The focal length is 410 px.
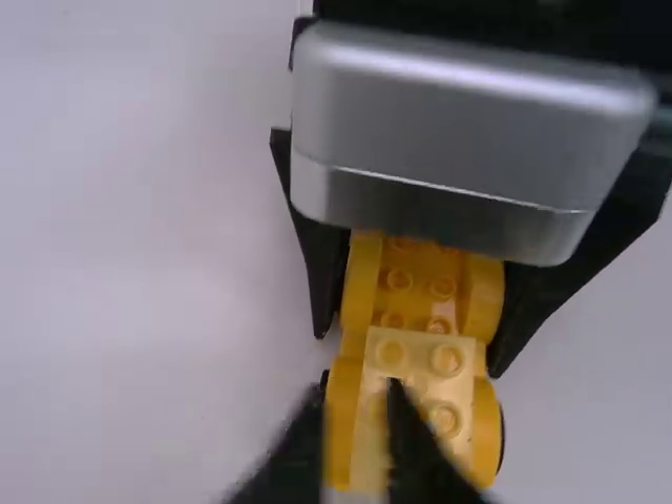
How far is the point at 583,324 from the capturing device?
16.8cm

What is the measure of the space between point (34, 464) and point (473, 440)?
0.156 metres

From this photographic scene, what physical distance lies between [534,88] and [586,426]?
138 mm

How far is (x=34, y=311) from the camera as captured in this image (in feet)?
0.559

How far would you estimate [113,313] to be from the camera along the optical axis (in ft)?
0.558

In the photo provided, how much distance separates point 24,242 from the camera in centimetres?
18.2

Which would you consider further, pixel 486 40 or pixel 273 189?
pixel 273 189

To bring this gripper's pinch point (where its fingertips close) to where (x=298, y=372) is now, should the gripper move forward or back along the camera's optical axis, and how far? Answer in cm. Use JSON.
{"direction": "forward", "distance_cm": 6.7}

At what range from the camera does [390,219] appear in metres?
0.096

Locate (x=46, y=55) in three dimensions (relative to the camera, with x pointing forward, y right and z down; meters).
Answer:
(0.225, -0.165, -0.111)

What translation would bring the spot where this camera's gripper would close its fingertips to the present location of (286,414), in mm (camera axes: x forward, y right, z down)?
(61, -23, 26)

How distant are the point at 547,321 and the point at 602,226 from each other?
0.072m

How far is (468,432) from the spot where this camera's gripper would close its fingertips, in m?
0.043

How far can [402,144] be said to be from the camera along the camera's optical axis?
0.274ft

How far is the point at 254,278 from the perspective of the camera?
0.176 meters

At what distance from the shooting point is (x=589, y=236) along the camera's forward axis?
4.37 inches

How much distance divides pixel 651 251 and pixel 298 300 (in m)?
0.157

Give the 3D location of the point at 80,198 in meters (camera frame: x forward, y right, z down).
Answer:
(0.191, -0.124, -0.027)

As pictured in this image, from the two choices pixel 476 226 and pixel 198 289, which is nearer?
pixel 476 226

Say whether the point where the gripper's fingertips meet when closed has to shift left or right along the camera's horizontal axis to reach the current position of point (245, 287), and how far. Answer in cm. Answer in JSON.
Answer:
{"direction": "left", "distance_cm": 4.3}

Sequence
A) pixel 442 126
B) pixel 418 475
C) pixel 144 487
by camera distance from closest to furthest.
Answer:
1. pixel 418 475
2. pixel 442 126
3. pixel 144 487

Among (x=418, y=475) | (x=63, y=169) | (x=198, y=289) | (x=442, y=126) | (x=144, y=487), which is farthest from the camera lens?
(x=63, y=169)

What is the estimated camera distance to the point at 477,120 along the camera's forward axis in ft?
0.253

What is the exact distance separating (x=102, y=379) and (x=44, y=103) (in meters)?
0.152

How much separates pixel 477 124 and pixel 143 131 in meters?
0.183

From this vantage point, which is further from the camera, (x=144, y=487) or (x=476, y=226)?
(x=144, y=487)

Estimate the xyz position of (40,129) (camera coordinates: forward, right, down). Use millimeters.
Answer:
(206, -154, -64)
